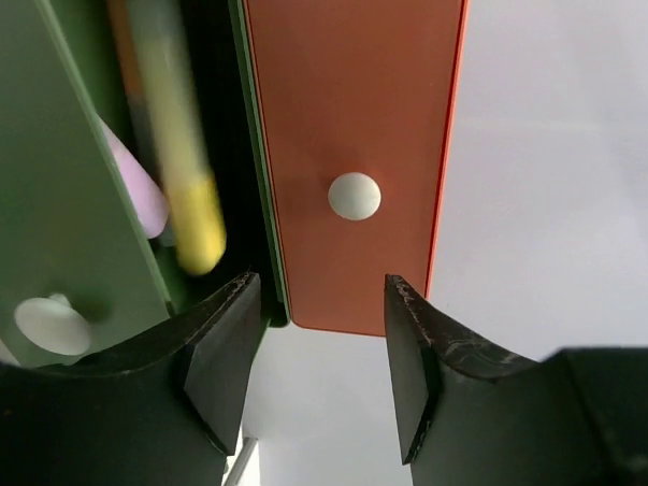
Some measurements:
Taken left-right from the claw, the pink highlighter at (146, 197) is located 0.076 m to the left.
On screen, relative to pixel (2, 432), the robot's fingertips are higher.
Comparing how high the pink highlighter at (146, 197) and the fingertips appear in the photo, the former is higher.
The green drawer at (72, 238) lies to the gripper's left.
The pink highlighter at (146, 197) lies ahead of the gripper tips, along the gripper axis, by 0.044 m.
